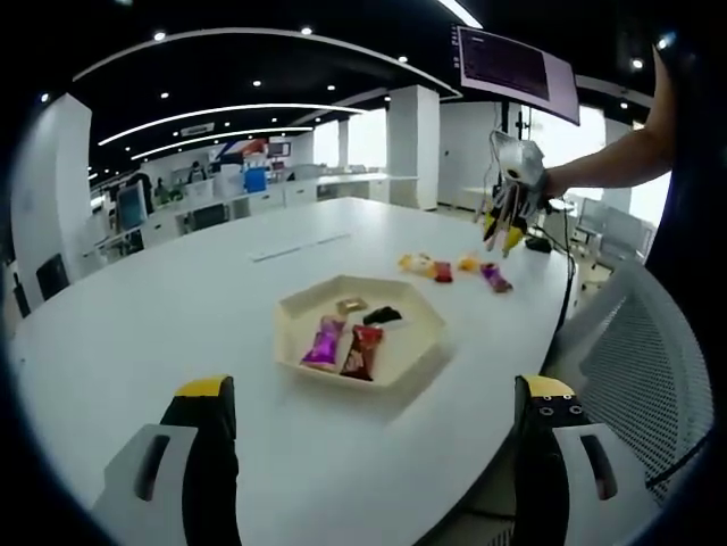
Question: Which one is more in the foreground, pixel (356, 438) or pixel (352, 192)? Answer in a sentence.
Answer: That would be pixel (356, 438).

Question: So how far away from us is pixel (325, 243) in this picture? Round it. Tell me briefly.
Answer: 63 cm, roughly.

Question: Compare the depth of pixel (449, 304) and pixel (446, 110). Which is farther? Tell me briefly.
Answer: Pixel (446, 110), I'd say.

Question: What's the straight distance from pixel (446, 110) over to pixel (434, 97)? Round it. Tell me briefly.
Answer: 66 cm

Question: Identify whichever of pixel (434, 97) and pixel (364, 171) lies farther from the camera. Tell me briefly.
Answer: Looks like pixel (364, 171).

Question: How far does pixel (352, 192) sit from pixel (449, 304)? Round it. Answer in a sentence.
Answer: My estimate is 336 cm.

